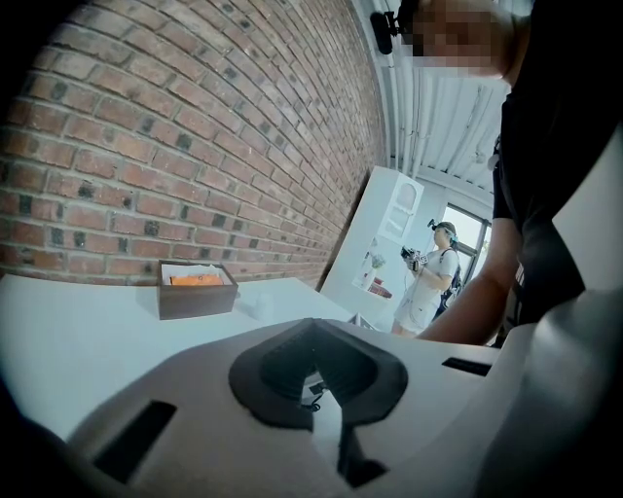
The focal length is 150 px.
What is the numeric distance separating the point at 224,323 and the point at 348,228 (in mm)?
1430

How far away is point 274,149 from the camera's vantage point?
484 millimetres

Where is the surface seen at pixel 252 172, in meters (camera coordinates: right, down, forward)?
(-0.205, -0.258, 0.459)

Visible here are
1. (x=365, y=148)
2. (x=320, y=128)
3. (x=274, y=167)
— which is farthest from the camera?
(x=365, y=148)

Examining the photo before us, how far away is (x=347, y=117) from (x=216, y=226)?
0.961 metres

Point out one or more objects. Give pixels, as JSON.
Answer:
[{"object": "person", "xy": [428, 277]}]

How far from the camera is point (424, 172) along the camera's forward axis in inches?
80.01

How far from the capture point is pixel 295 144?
1.789 ft

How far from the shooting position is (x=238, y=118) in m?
0.326

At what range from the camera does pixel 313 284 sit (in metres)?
1.389

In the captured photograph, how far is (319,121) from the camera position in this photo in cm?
58.1

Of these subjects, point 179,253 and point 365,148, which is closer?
point 179,253

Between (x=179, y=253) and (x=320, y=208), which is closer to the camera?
(x=179, y=253)

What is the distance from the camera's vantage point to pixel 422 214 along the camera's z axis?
2.080 metres

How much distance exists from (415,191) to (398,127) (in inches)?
32.57

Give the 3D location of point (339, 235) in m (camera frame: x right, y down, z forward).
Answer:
(0.271, -0.107, 1.422)

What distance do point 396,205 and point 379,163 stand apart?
0.789 meters

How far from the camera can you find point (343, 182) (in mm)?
1039
